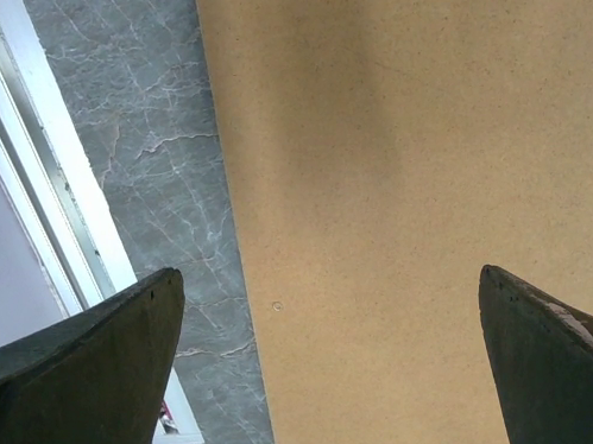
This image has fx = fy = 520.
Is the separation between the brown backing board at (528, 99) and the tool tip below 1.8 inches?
no
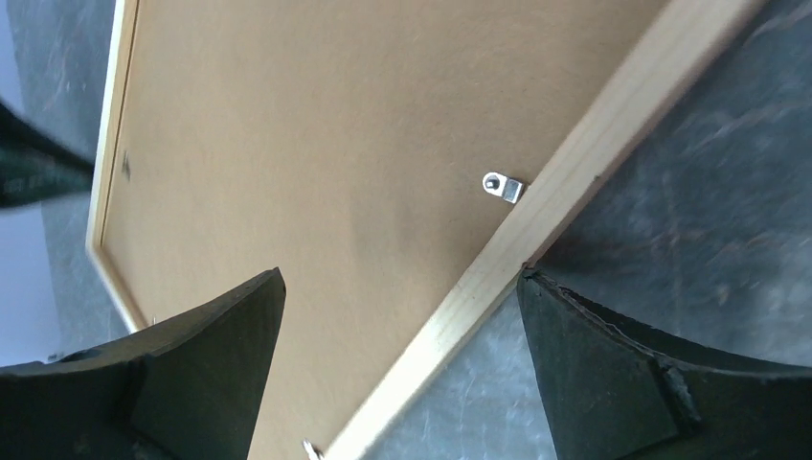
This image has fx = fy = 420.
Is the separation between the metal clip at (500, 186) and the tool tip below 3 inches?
yes
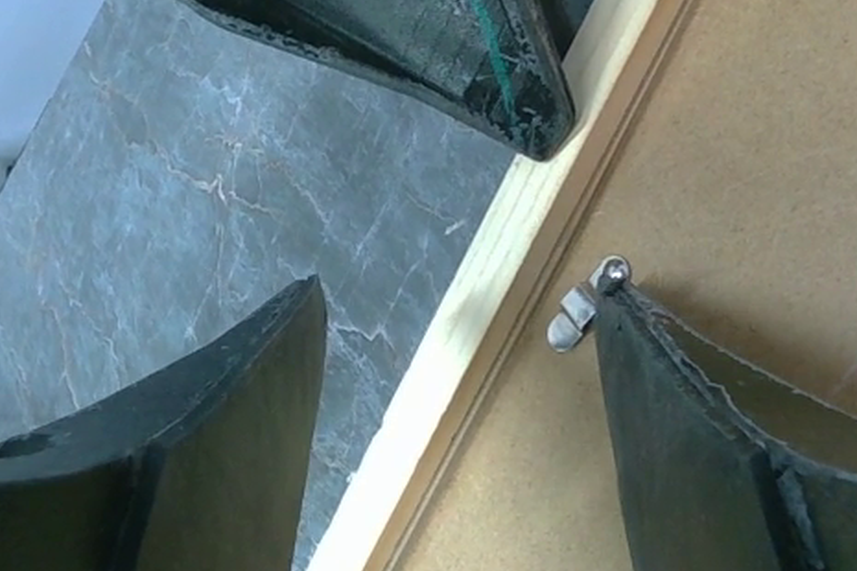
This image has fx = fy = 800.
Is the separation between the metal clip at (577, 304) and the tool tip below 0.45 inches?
no
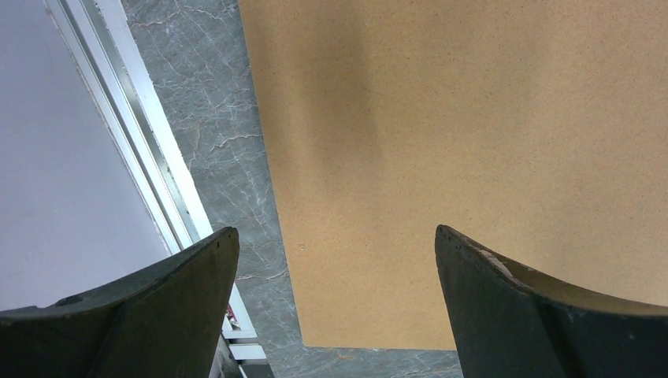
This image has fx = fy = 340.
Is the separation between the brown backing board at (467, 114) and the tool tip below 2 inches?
no
